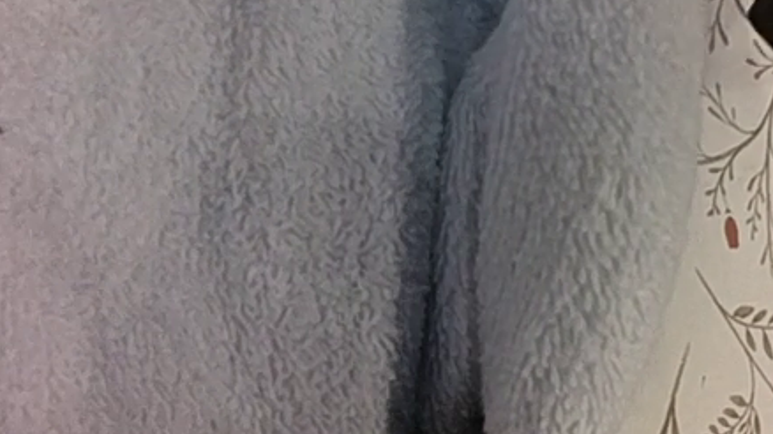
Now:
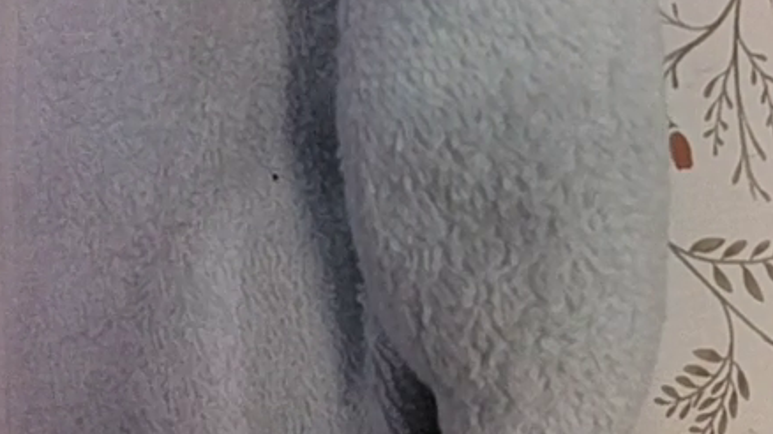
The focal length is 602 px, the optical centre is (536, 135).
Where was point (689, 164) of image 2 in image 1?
[736, 245]
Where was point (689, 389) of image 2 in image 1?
[725, 427]
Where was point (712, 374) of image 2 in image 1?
[739, 417]
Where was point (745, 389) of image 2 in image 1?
[758, 429]
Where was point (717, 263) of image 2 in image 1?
[748, 327]
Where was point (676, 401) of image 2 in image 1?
out of view
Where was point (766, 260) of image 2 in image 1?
out of view
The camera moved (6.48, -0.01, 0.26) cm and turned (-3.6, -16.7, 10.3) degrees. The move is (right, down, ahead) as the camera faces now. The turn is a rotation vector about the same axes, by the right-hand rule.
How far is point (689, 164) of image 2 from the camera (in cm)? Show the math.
Same point in image 1: (736, 245)
Lens distortion: too large to triangulate
Estimated depth: about 12.9 cm
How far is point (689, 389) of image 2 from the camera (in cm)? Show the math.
Same point in image 1: (725, 427)
Lens distortion: too large to triangulate
Estimated depth: about 11.5 cm
